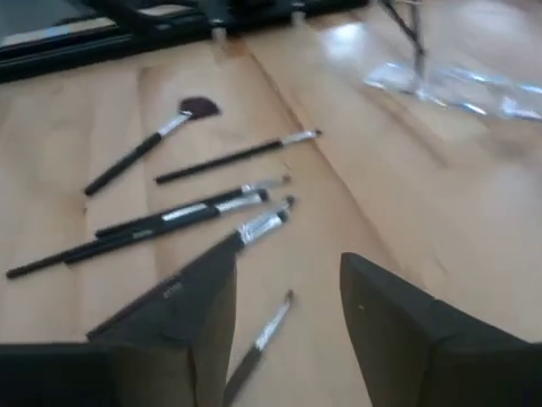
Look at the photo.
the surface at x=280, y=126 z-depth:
0.323 meters.
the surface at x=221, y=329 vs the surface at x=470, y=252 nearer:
The surface at x=221, y=329.
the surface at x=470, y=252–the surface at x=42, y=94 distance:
0.449 meters.
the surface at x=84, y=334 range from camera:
0.194 meters.
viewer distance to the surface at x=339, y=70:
0.388 meters.
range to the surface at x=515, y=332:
0.181 meters.
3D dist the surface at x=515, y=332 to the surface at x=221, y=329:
0.167 meters.
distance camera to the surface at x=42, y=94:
0.407 meters.
